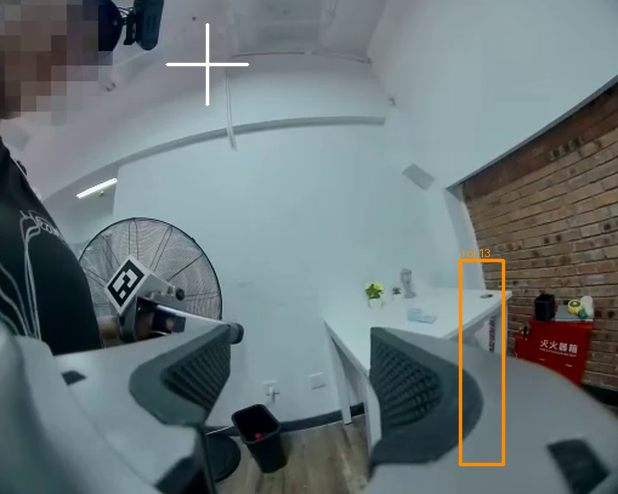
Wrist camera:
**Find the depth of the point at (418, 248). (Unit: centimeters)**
120.9 cm.

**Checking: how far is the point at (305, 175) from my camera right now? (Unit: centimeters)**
114.4 cm.

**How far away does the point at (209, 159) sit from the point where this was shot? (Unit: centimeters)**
105.6 cm.

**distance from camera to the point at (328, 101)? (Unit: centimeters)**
119.5 cm.

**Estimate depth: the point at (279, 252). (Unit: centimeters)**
106.2 cm.

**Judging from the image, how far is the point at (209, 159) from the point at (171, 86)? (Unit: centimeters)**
99.3 cm.

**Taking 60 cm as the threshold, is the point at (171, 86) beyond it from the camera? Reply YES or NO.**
YES.

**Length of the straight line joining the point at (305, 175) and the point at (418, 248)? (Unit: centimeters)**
93.7 cm.

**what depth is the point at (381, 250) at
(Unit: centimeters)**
116.2 cm.

